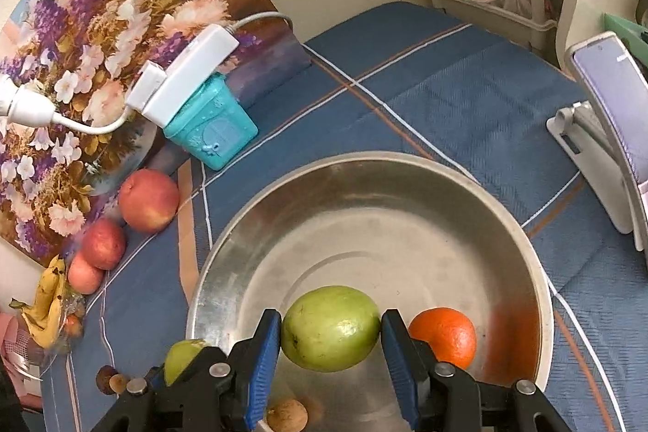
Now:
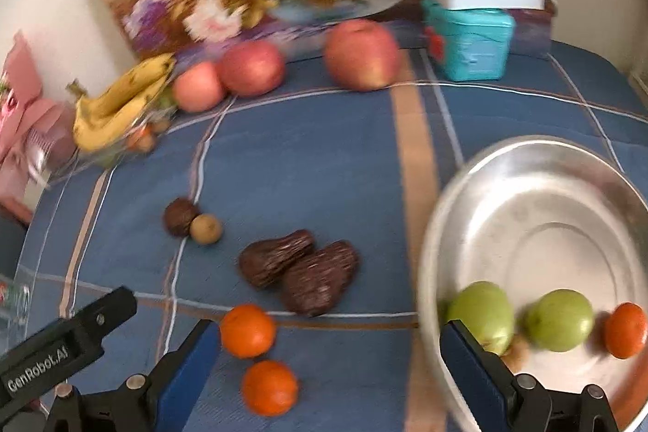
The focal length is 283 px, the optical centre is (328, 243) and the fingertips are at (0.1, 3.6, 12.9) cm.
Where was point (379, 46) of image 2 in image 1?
[146, 193]
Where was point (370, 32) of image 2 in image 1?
[135, 187]
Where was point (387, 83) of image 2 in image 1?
[172, 214]
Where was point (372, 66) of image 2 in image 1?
[149, 213]
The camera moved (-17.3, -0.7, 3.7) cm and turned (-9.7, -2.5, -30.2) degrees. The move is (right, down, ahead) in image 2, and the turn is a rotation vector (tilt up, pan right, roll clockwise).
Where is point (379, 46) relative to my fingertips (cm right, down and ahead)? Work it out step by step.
In image 1: (146, 193)
Lens distortion: too large to triangulate
Depth by eye ≈ 21.1 cm
Right of the camera ≈ 4.6 cm
Down from the camera ≈ -18.2 cm
From the fingertips = (right, down, depth) − fingertips = (4.6, -18.2, 21.1) − (0.1, 3.6, 12.9) = (4.5, -21.8, 8.2) cm
Between the fingers? no
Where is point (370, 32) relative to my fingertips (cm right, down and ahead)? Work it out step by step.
In image 1: (135, 187)
Lens distortion: too large to triangulate
Depth by eye ≈ 20.8 cm
Right of the camera ≈ 3.9 cm
Down from the camera ≈ -19.7 cm
From the fingertips = (right, down, depth) − fingertips = (3.9, -19.7, 20.8) − (0.1, 3.6, 12.9) = (3.8, -23.3, 7.9) cm
Between the fingers? no
